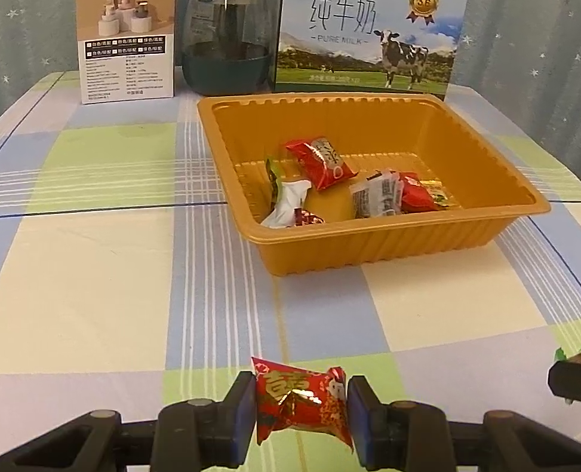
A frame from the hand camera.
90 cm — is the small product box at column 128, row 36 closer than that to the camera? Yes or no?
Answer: yes
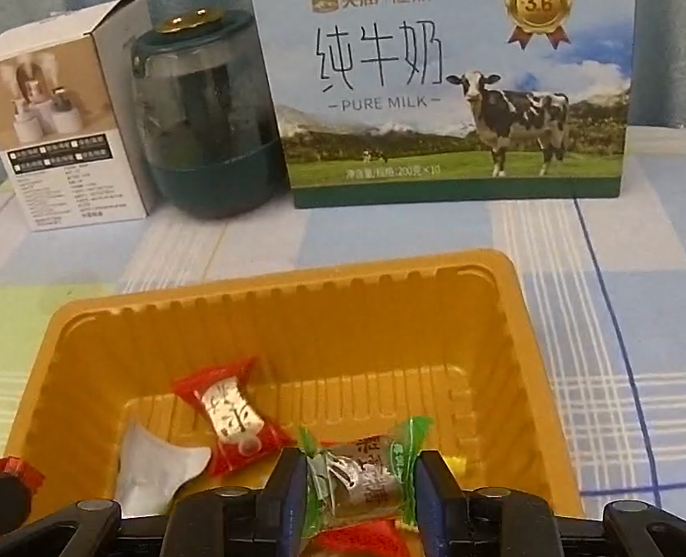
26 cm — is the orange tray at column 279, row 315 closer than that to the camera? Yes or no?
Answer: no
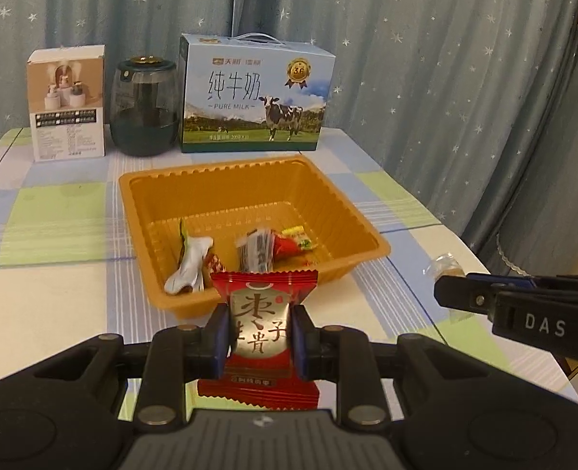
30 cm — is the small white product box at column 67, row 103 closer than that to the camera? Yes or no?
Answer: no
